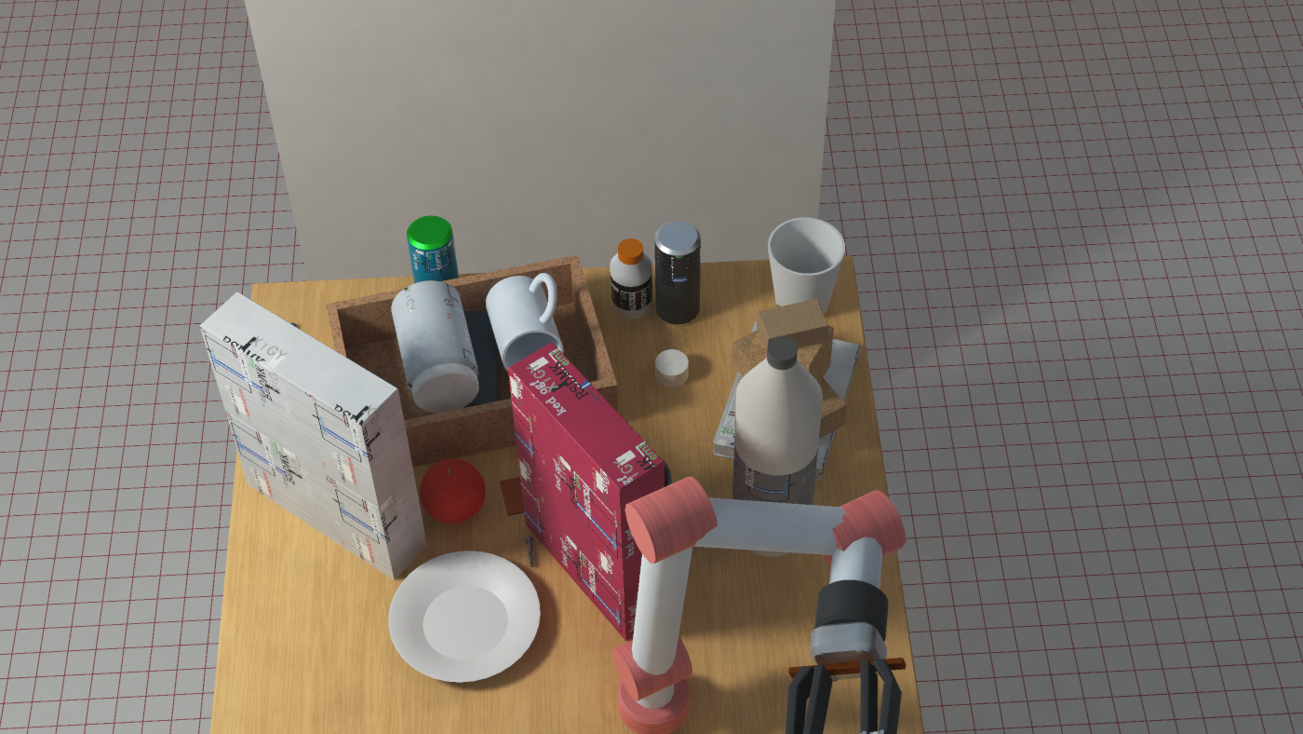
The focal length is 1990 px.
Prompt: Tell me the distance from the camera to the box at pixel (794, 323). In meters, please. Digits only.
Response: 2.17

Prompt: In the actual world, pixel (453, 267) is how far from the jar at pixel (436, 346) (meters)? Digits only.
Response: 0.16

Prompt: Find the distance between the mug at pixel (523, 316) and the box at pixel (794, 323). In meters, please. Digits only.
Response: 0.31

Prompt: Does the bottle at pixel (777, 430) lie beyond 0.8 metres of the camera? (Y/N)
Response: Y

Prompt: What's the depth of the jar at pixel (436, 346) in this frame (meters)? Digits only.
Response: 2.20

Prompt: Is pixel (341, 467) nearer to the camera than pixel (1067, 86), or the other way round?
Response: pixel (341, 467)

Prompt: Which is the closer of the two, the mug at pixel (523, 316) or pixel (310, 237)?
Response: mug at pixel (523, 316)

